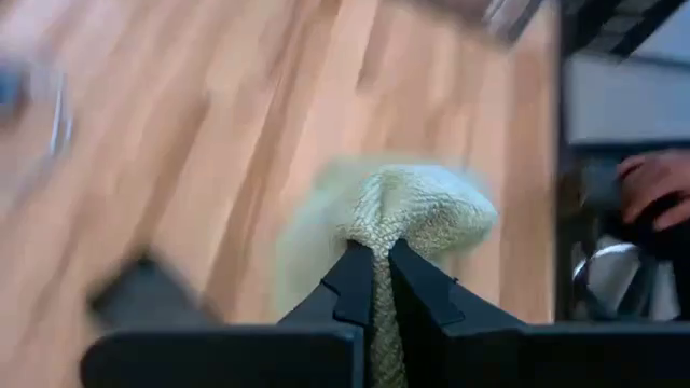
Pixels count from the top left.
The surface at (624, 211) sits 12.0 inches from the camera.
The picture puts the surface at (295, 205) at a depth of 14.0 inches.
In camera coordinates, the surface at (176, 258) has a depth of 13.2 inches.
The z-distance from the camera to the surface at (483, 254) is 13.2 inches.
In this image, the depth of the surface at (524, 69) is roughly 16.3 inches.
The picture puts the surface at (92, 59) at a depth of 16.6 inches.
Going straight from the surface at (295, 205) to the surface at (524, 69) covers 12.4 inches.
